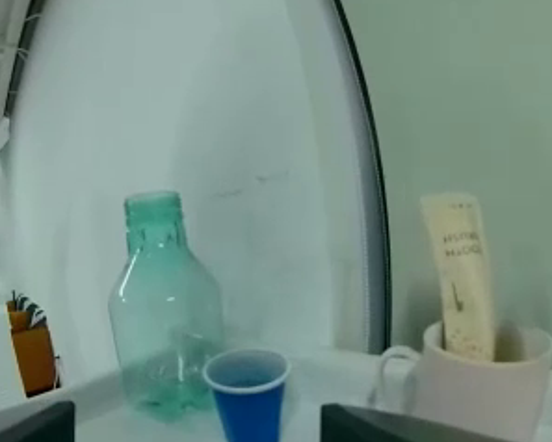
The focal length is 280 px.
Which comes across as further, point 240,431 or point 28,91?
point 28,91

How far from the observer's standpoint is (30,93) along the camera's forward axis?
53.31 inches

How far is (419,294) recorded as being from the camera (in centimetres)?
35.5

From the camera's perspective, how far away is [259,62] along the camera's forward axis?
339 mm

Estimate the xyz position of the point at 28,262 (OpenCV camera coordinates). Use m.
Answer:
(-1.839, 0.266, 1.557)

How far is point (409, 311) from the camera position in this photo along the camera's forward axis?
0.357 m

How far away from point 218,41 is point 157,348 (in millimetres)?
416

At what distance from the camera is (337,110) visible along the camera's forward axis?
36.4 cm

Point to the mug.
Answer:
[484,377]

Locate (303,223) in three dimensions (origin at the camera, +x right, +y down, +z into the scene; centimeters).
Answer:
(3.0, 0.3, 31.1)

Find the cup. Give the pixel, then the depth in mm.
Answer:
[248,400], 189 mm

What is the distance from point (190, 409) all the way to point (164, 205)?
0.223m

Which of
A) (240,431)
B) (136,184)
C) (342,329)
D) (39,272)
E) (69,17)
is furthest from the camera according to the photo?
(39,272)

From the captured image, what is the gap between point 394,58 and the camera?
38.4 cm

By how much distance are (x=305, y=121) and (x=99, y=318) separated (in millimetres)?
777

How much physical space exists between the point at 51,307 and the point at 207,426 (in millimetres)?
1494

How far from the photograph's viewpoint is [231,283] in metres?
0.372

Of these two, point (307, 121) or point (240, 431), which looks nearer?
point (240, 431)

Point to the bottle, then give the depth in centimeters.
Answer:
[166, 307], 25.0 centimeters

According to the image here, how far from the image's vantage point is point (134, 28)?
517mm
